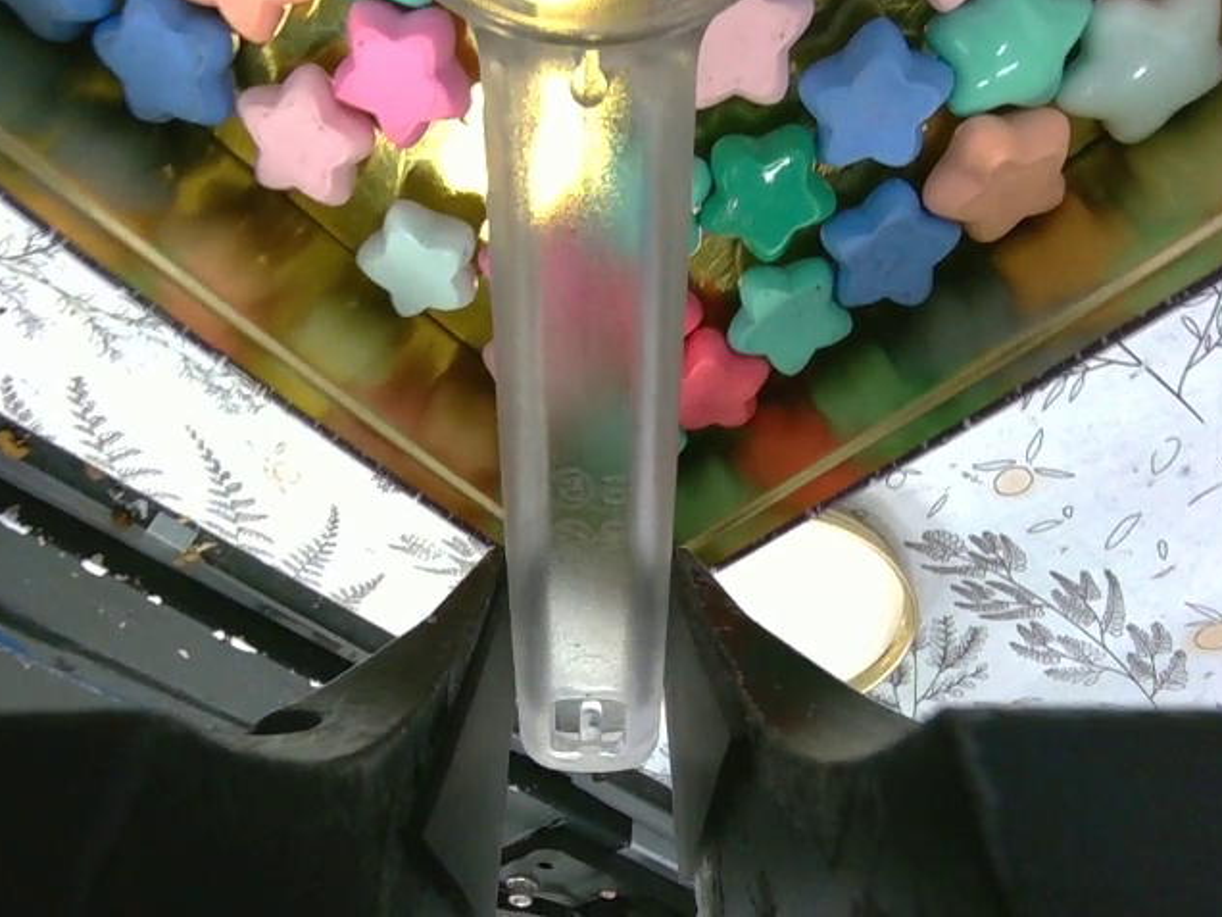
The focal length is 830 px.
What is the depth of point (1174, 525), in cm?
20.9
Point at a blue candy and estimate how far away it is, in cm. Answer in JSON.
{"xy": [888, 243], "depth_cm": 14.8}
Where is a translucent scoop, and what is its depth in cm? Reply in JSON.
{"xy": [588, 56], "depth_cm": 8.8}
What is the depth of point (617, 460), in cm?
10.9
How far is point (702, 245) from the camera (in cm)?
16.4
